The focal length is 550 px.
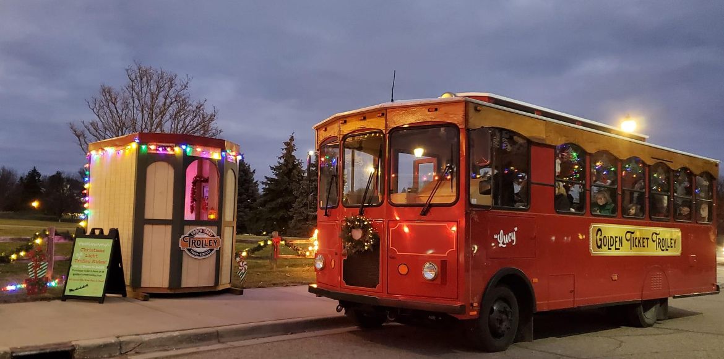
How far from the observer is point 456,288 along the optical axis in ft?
20.6

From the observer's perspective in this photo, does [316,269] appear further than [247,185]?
No

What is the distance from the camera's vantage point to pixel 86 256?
368 inches

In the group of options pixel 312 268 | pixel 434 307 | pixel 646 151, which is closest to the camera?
pixel 434 307

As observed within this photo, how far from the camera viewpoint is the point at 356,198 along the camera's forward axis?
7371 mm

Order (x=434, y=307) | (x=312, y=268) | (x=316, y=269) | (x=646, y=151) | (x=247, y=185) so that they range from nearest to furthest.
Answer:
(x=434, y=307) < (x=316, y=269) < (x=646, y=151) < (x=312, y=268) < (x=247, y=185)

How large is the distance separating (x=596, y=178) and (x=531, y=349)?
9.50ft

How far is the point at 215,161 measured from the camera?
10461 mm

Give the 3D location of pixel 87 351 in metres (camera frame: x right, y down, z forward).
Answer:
(-3.04, 1.91, 6.11)

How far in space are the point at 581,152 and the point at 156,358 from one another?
251 inches

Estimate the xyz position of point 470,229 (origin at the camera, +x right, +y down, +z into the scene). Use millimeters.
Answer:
(1259, 585, 6387)

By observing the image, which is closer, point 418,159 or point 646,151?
point 418,159

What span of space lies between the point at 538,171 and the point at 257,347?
14.2 ft

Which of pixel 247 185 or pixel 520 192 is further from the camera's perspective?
pixel 247 185

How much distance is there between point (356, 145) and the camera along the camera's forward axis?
24.6 ft

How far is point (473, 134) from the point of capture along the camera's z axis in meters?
6.54

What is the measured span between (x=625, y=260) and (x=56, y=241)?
1027 centimetres

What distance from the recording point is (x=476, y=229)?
6461mm

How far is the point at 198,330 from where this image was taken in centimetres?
705

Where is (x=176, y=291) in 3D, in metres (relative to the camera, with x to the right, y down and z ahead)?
(-3.33, 2.02, 9.89)

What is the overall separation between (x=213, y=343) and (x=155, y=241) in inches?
135

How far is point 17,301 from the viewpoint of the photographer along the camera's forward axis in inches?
344

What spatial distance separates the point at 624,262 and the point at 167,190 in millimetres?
7890
